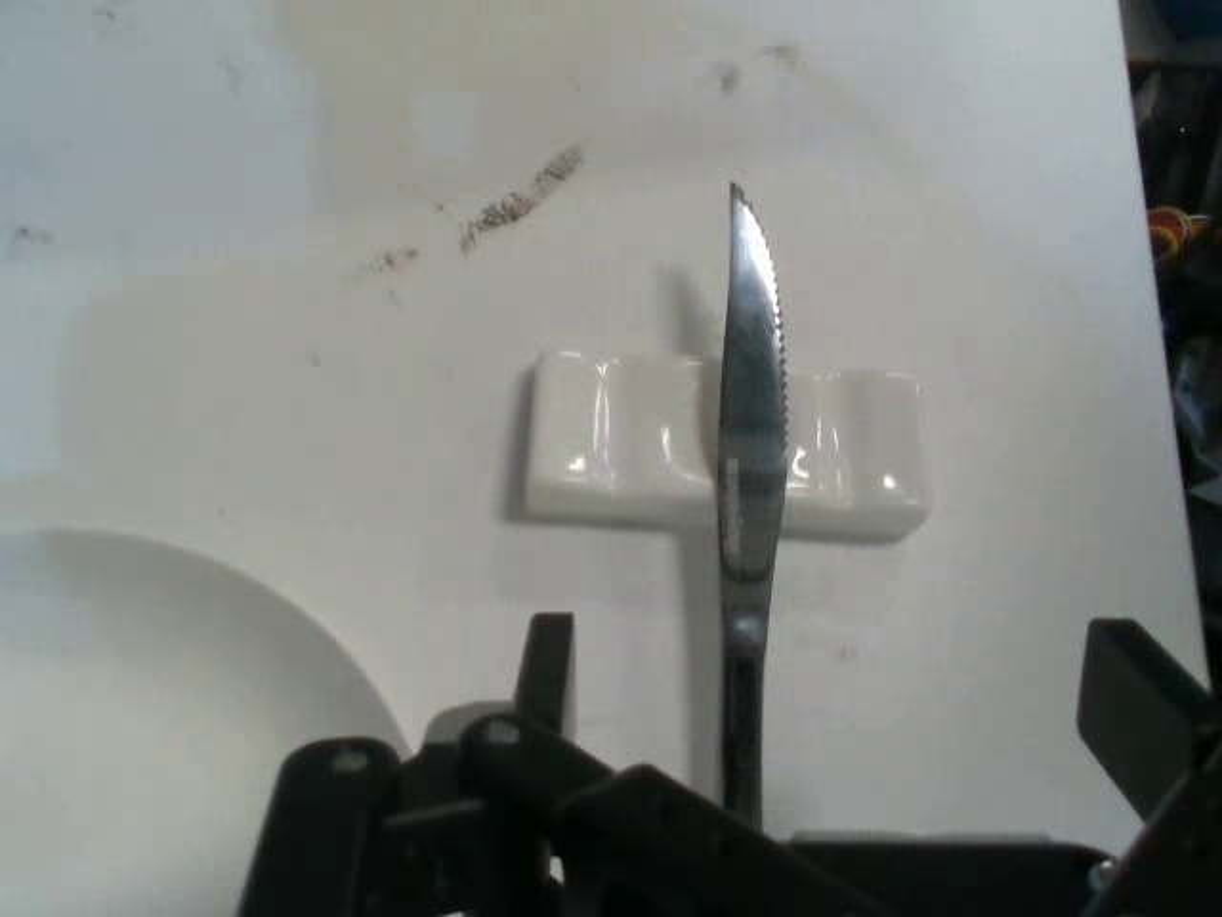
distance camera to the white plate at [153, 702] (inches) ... 11.0
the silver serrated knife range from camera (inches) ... 11.4
